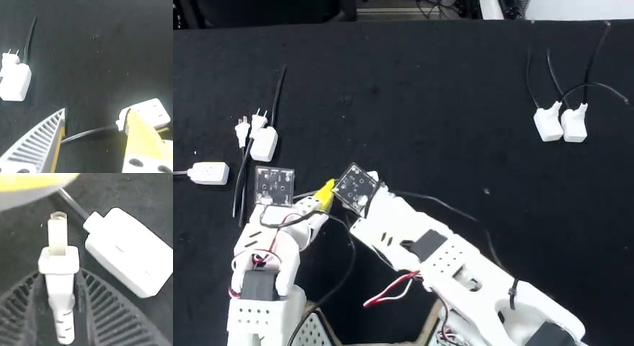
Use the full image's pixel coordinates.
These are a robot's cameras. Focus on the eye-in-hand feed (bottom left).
<question>Give me the width of the socket block at column 133, row 250, please.
1: 3.3 centimetres
2: 2.1 centimetres</question>
<answer>1</answer>
<question>Give me a length estimate for the socket block at column 133, row 250.
1: 1.9 centimetres
2: 5.7 centimetres
3: 1.1 centimetres
4: 3.3 centimetres</question>
<answer>2</answer>
<question>Which is closer to the camera if you compare the socket block at column 133, row 250 and the gripped plug at column 57, row 259?
1: the socket block
2: the gripped plug</question>
<answer>2</answer>
